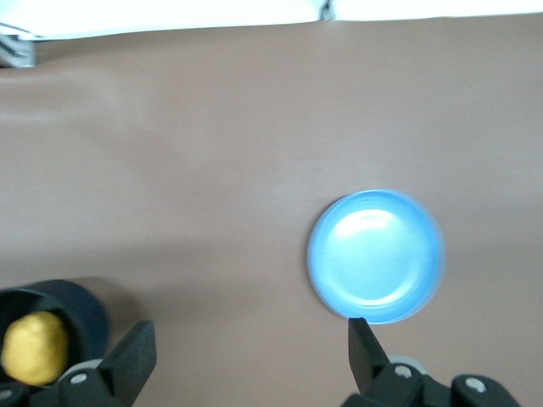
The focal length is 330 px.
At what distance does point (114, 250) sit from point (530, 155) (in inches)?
26.40

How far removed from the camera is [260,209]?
49.9cm

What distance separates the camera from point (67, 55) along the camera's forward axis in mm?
486

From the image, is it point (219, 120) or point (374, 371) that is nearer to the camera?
point (374, 371)

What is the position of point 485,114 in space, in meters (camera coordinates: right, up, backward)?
(0.344, 0.147, -0.527)

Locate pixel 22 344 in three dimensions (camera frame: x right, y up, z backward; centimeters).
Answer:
(-30.0, -16.7, -38.9)

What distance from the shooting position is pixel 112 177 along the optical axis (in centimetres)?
48.5

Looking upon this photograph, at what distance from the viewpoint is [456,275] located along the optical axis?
515 millimetres

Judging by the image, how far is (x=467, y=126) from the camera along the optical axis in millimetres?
524

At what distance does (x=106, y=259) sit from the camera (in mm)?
480

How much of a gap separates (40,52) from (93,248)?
0.991 ft

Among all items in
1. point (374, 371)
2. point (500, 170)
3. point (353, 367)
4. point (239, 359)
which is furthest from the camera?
point (500, 170)

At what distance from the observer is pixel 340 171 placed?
0.509m

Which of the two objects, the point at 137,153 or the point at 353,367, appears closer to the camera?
the point at 353,367

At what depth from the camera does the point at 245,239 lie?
0.495 m

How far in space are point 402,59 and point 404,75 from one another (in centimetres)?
2.6

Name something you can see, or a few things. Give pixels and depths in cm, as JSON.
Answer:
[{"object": "pot", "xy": [71, 309], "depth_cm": 40.0}]

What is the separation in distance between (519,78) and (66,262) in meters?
0.765
